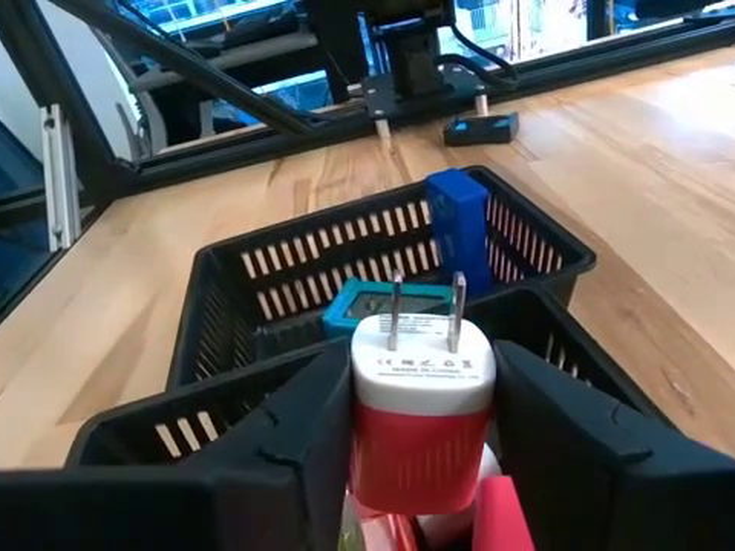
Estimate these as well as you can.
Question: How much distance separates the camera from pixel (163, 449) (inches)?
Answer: 6.4 in

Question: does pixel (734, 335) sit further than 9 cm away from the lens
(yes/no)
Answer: Yes

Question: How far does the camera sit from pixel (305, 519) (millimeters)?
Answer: 64 mm

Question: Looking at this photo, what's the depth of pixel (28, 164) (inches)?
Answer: 107.2 in

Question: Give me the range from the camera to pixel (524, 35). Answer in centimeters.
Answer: 302.4 cm

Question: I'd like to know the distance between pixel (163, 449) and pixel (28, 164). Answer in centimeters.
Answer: 318.1 cm

